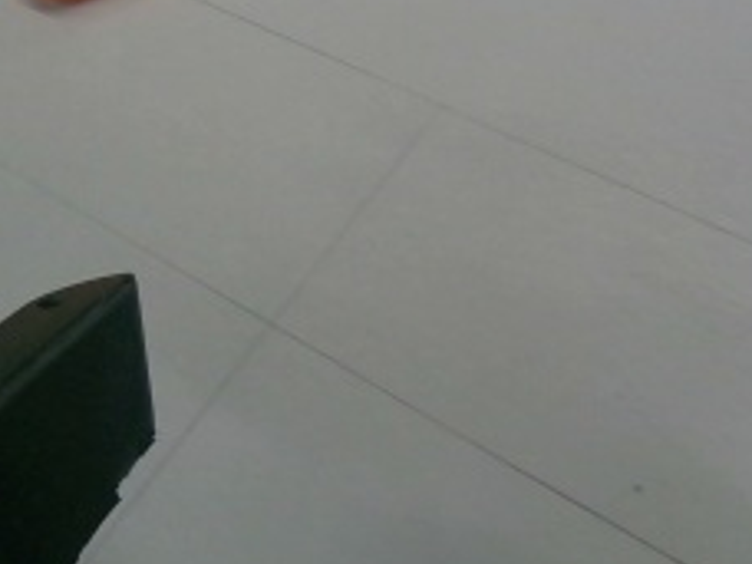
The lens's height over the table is 181 mm.
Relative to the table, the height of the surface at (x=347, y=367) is 0 mm.
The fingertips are 79 mm off the table.
